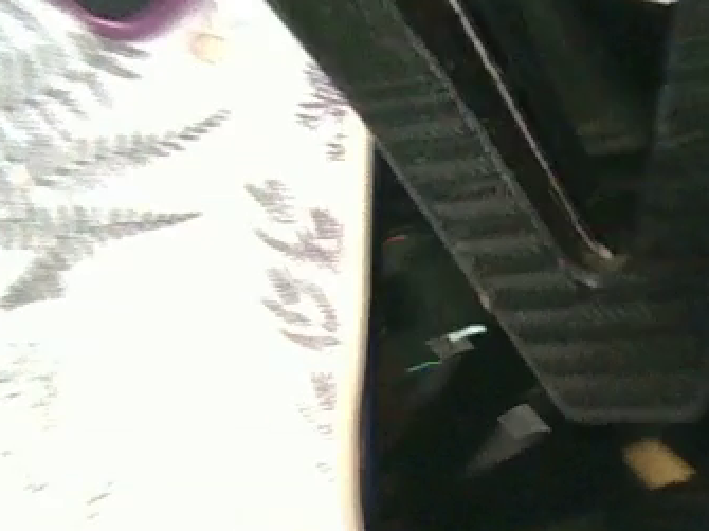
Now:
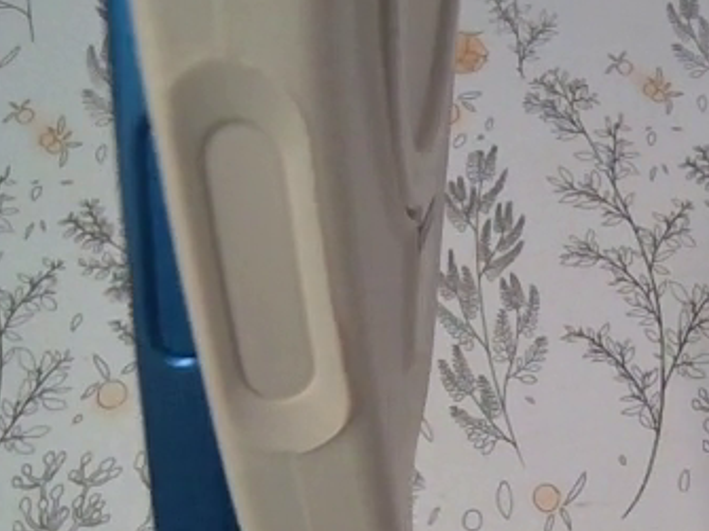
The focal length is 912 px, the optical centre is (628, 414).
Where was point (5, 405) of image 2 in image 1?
out of view
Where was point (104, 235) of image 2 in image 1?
out of view
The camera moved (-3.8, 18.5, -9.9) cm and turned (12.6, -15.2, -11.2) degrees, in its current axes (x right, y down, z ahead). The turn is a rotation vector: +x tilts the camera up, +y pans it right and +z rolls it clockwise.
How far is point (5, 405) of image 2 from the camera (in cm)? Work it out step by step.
In image 1: out of view, so can't triangulate
Depth ≈ 27.2 cm
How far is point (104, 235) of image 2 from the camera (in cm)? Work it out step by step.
In image 1: out of view, so can't triangulate
Depth ≈ 29.1 cm
